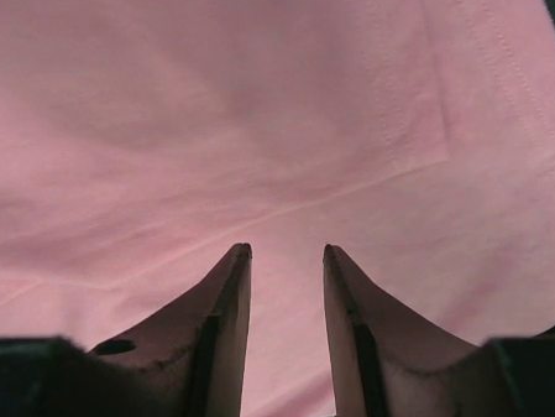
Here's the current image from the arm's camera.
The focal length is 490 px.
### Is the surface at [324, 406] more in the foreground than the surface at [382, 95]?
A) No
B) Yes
A

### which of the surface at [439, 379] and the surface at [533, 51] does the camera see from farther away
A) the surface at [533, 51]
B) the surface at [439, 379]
A

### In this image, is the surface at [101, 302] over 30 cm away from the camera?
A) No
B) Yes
A

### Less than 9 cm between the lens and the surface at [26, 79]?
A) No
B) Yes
A

